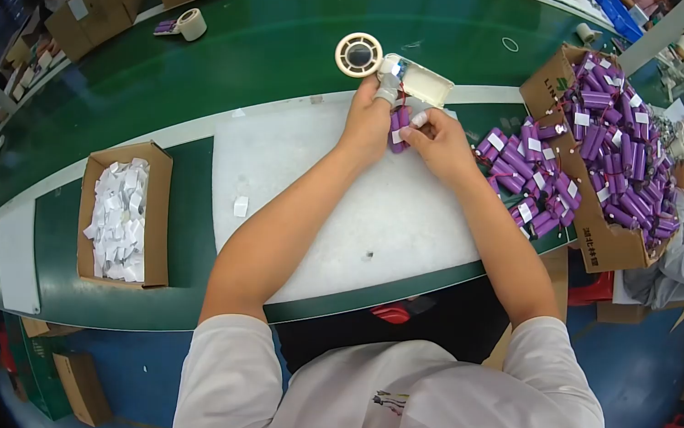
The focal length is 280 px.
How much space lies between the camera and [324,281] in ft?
1.225

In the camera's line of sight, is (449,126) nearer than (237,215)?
Yes

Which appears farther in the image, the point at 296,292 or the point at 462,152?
the point at 296,292

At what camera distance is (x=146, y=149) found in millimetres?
330

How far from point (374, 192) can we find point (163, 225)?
1.079 feet

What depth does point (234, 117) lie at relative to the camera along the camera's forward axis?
41.5cm

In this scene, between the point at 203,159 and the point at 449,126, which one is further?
the point at 203,159

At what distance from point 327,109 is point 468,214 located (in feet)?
0.882

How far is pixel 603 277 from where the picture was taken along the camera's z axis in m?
0.768

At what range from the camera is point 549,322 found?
270 mm

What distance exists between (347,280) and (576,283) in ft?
5.237

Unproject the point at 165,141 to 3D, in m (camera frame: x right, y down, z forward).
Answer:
(-0.313, -0.117, 0.406)

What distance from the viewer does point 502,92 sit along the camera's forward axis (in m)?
0.453

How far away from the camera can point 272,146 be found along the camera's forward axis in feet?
1.329

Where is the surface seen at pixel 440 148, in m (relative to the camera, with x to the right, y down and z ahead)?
(0.125, -0.084, 0.338)

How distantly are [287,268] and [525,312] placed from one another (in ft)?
1.073

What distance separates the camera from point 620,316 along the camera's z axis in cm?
106.0

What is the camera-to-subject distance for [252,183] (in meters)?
0.394

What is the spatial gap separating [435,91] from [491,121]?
175mm

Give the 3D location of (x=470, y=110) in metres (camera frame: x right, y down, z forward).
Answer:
(0.228, -0.186, 0.441)

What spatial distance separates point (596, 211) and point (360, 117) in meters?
0.429
